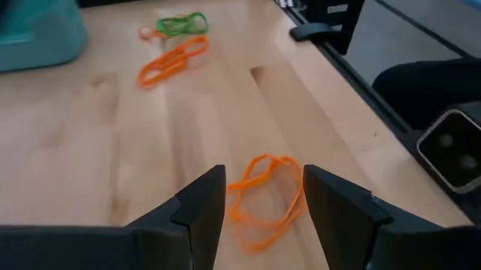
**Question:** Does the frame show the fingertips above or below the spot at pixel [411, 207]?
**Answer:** above

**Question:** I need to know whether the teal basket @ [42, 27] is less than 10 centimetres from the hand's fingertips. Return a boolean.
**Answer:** false

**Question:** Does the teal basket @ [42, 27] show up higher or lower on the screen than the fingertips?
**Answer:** higher

